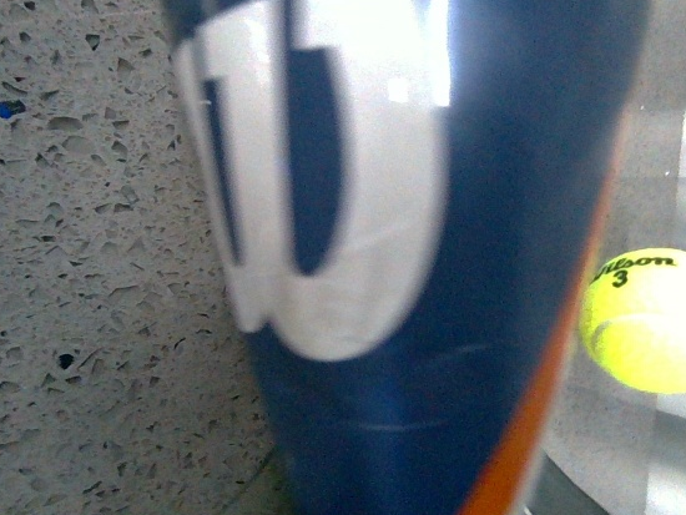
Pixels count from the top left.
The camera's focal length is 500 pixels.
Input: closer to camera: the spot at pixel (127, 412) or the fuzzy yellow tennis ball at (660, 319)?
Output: The spot at pixel (127, 412)
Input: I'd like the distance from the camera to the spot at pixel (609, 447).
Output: 12.2 inches
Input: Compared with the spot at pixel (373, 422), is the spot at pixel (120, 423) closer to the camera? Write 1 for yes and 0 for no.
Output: 0
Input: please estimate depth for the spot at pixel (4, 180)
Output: 3.1 inches
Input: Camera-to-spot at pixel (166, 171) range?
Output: 3.8 inches
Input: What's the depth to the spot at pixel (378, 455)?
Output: 2.7 inches
